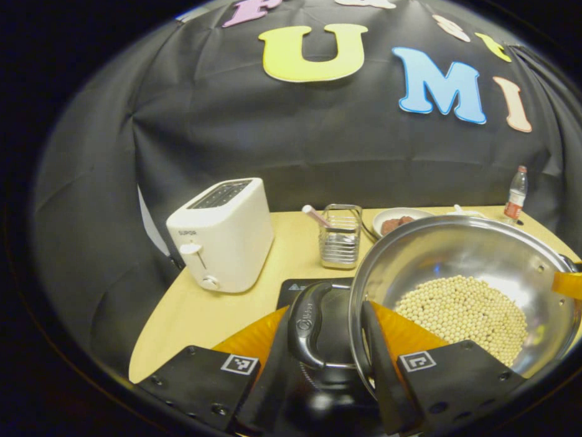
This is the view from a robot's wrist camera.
What is the depth value of the pot near (465,285) (centimetres)? Digits only.
16.0
What is the depth value of the cooktop near (296,287) (centimetres)? Digits only.
28.6
What is the depth value of the spot at (361,75) (centimetres)? Digits only.
40.1
What is the depth value of the spot at (421,211) (centimetres)? Digits only.
48.7
